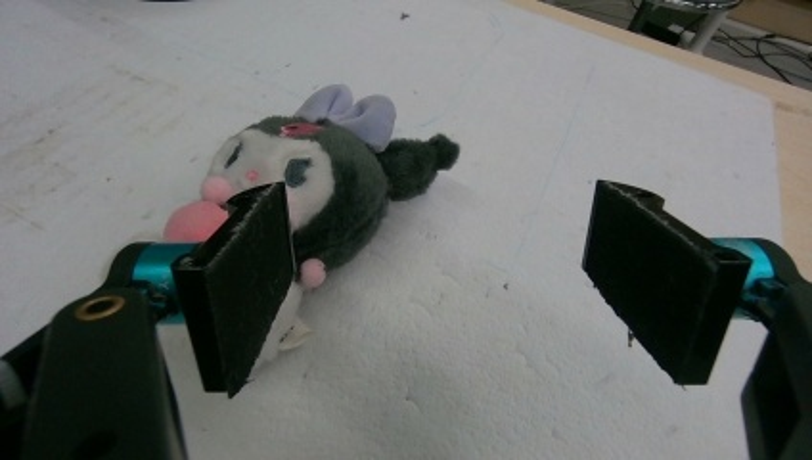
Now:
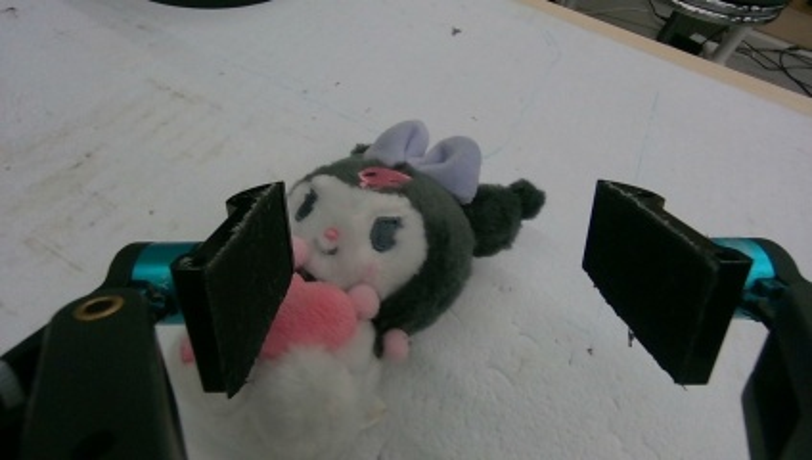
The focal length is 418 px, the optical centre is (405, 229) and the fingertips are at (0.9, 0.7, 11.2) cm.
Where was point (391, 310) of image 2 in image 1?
[305, 239]
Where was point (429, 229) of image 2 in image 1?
[337, 167]
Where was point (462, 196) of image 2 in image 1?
[374, 144]
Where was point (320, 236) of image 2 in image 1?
[242, 178]
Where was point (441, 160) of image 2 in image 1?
[358, 115]
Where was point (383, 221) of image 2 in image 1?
[296, 162]
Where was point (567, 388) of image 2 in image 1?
[481, 316]
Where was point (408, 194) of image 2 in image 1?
[319, 139]
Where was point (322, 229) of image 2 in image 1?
[244, 171]
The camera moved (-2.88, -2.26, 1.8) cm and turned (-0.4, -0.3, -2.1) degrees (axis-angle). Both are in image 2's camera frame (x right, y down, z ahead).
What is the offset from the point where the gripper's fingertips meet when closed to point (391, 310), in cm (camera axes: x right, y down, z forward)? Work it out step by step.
In image 1: (305, 239)
Lens distortion: small
With the camera's turn undone = (305, 239) rotated by (0.4, 0.3, 2.1) degrees = (307, 232)
Shift in x = 307 - 391 = -84 px
Pixels from centre = 307 - 405 = -98 px
Depth = (focal length * move right - pixels from centre * move ahead) / shift = (418 * (-2.88) - (-98) * 1.8) / (-84) = (-1203.84 - (-176.4)) / (-84) = -1027.44 / (-84) = 12.2 cm
Right of the camera = (x - centre x) * depth / focal length = (391 - 405) * 12.2 / 418 = -0.4 cm
Down from the camera = (y - centre y) * depth / focal length = (310 - 229) * 12.2 / 418 = 2.4 cm
From the fingertips = (right, down, depth) - fingertips = (-0.4, 2.4, 12.2) - (0.9, 0.7, 11.2) = (-1.3, 1.7, 1.0) cm
Between the fingers? no
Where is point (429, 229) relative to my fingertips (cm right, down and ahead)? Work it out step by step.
In image 1: (337, 167)
Lens distortion: small
With the camera's turn undone = (337, 167) rotated by (0.4, 0.3, 2.1) degrees = (342, 162)
Shift in x = 342 - 429 = -87 px
Pixels from centre = 342 - 405 = -63 px
Depth = (focal length * move right - pixels from centre * move ahead) / shift = (418 * (-2.88) - (-63) * 1.8) / (-87) = (-1203.84 - (-113.4)) / (-87) = -1090.44 / (-87) = 12.5 cm
Right of the camera = (x - centre x) * depth / focal length = (429 - 405) * 12.5 / 418 = 0.7 cm
Down from the camera = (y - centre y) * depth / focal length = (229 - 229) * 12.5 / 418 = 0.0 cm
From the fingertips = (right, down, depth) - fingertips = (0.7, 0.0, 12.5) - (0.9, 0.7, 11.2) = (-0.2, -0.7, 1.3) cm
Between the fingers? maybe
